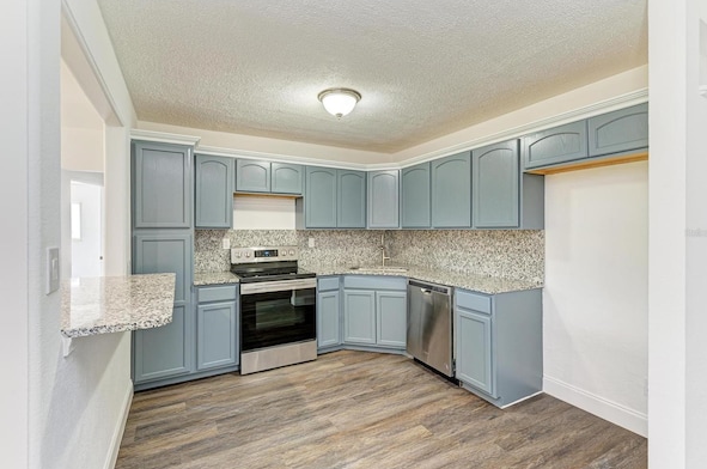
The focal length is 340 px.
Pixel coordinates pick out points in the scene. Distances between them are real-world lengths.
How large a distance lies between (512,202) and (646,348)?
1361 mm

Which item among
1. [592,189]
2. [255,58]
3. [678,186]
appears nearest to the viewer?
[678,186]

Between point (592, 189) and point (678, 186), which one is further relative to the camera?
point (592, 189)

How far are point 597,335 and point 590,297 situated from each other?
29 cm

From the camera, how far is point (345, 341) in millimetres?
3842

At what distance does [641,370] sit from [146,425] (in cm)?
353

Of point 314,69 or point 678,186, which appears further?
point 314,69

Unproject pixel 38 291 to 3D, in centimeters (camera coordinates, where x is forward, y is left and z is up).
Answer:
(94, 90, -16)

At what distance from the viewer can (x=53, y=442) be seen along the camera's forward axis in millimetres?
1079

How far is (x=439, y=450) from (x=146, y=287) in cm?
203

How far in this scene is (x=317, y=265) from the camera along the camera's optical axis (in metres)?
4.28

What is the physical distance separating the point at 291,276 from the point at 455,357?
1.75 meters

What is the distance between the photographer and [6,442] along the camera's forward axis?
0.88 m

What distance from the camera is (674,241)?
61.7 inches

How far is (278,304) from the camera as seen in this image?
11.2 feet

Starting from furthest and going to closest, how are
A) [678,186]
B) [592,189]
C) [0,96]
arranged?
[592,189] → [678,186] → [0,96]

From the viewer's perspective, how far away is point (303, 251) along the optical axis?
418 cm

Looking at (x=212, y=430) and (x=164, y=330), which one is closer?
(x=212, y=430)

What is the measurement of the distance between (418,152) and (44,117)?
3984mm

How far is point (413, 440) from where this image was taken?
7.44 feet

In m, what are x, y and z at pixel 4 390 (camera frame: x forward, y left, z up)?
(0.87, 0.93, -0.42)

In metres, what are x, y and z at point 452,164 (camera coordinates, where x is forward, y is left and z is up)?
(3.41, -0.99, 0.71)

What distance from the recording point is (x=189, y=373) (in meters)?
3.06
